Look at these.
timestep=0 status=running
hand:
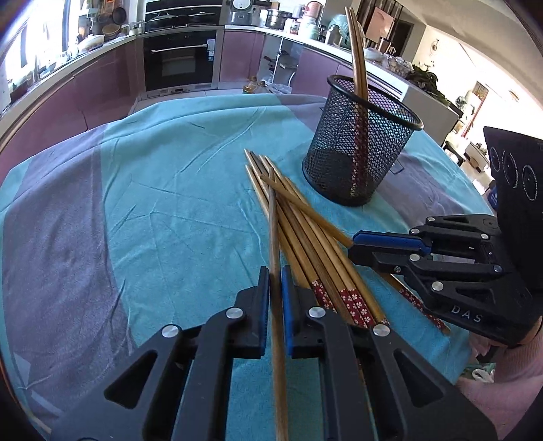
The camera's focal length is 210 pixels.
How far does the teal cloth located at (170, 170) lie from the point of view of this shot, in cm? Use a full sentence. The camera is separated from the teal cloth located at (170, 170) by 16.7 cm.
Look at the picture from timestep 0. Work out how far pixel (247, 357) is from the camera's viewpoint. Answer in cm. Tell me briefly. The scene depth at pixel (247, 357) is 6.6 cm.
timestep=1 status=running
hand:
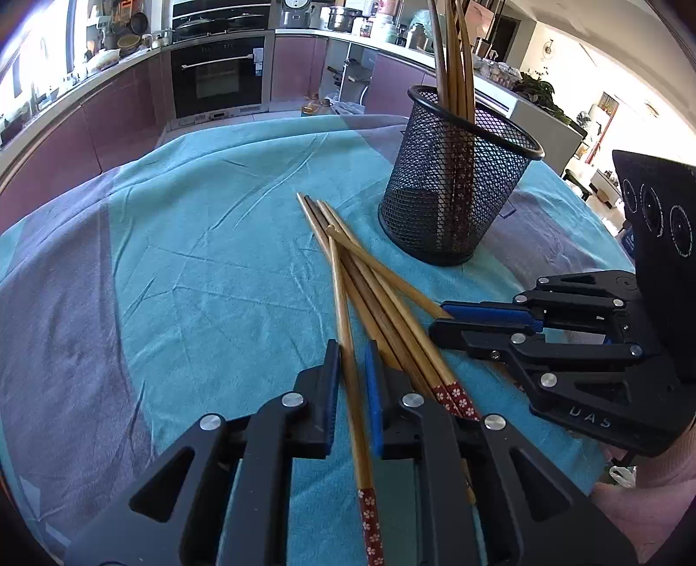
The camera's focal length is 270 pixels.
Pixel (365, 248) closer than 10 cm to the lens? Nope
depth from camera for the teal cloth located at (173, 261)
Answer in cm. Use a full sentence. From the viewpoint of this photo, the teal cloth located at (173, 261) is 13.6 cm away.
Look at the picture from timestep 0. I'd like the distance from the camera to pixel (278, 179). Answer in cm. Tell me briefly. Pixel (278, 179) sits 17.8 cm from the camera.
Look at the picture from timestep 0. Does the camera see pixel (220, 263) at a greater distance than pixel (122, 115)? Nope
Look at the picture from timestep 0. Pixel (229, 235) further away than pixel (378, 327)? Yep
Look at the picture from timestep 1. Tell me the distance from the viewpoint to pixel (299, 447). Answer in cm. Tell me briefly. Pixel (299, 447) has a depth from the camera of 6.4 cm.
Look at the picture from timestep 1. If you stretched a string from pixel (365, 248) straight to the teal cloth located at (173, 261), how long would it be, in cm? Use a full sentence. The Euclidean distance from pixel (365, 248) to the teal cloth located at (173, 261) measures 12.0 cm.
